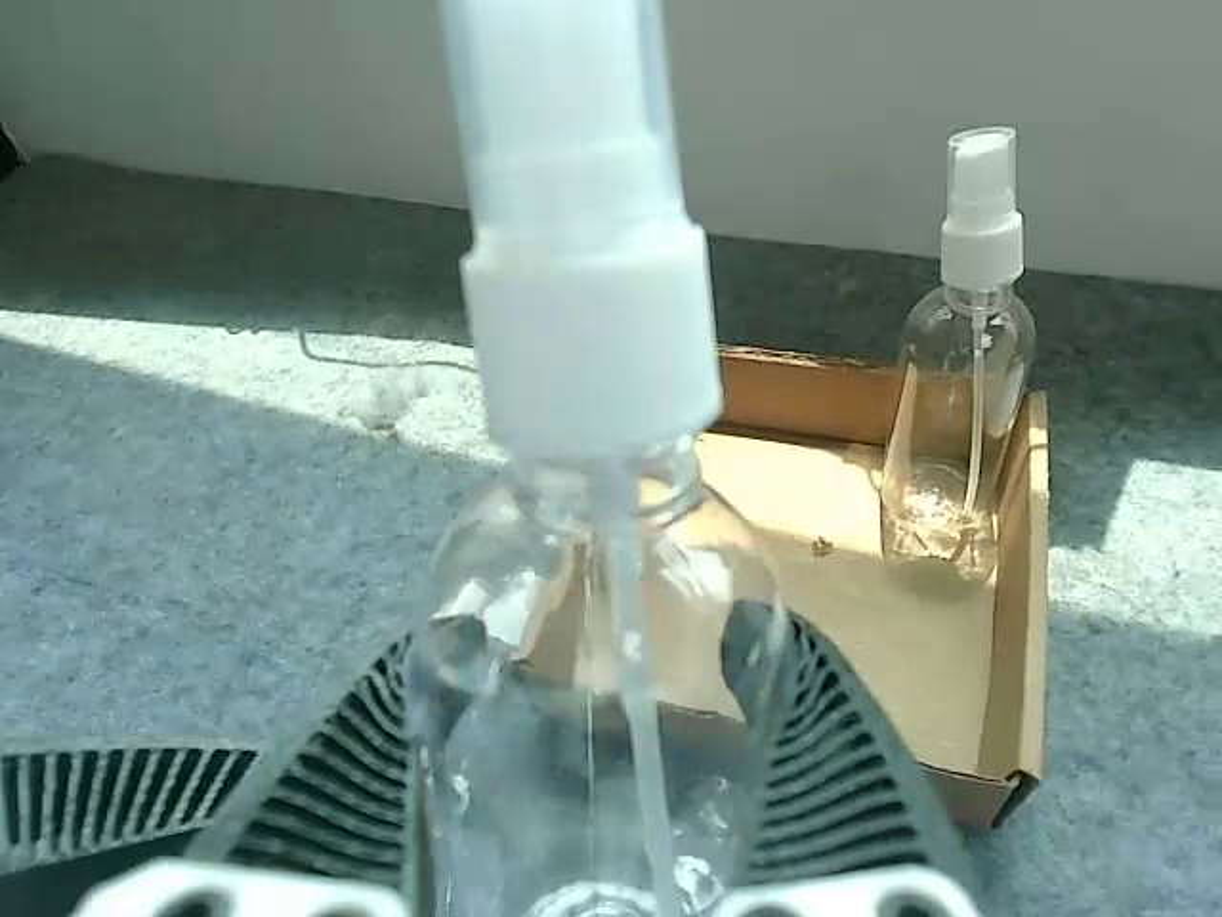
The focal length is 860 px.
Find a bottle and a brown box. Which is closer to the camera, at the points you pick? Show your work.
Bottle: at (969, 335), depth ≈ 27.1 cm
Brown box: at (791, 453), depth ≈ 36.1 cm
Comparison: 27.1 < 36.1
Closer: bottle
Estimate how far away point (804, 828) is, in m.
0.09
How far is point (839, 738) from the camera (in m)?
0.10
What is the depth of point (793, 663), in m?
0.11
